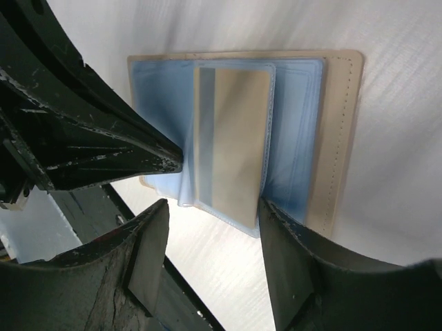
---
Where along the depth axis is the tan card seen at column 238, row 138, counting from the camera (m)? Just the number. 0.150
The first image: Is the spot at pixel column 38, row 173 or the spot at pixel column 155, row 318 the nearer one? spot at pixel column 38, row 173
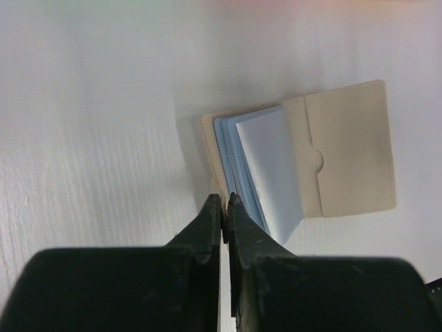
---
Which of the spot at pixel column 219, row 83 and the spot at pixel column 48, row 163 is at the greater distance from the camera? spot at pixel column 219, row 83
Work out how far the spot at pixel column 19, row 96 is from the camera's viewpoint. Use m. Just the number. 0.158
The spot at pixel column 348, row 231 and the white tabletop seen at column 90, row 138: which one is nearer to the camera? white tabletop seen at column 90, row 138
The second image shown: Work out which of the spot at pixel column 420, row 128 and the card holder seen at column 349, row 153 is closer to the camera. card holder seen at column 349, row 153
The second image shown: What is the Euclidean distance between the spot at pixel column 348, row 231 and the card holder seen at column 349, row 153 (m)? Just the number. 0.094
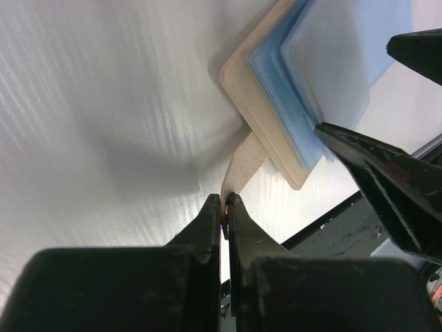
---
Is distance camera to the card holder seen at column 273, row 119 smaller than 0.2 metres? yes
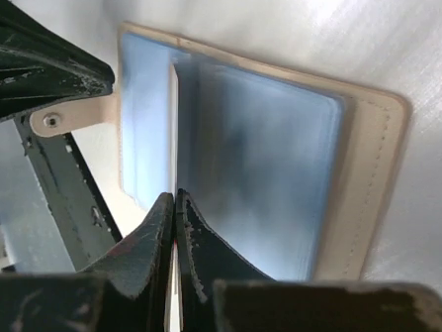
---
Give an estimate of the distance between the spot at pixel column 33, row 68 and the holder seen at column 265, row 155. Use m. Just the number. 0.126
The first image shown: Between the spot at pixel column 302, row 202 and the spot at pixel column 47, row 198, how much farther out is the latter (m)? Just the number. 0.262
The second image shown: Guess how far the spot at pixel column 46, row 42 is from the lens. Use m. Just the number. 0.161
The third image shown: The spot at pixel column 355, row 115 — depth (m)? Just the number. 0.187
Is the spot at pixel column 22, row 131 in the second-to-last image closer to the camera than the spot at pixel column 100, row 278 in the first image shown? no
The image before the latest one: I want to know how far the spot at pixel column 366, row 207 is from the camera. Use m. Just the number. 0.293
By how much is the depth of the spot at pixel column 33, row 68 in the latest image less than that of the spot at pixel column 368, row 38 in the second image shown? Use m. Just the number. 0.062
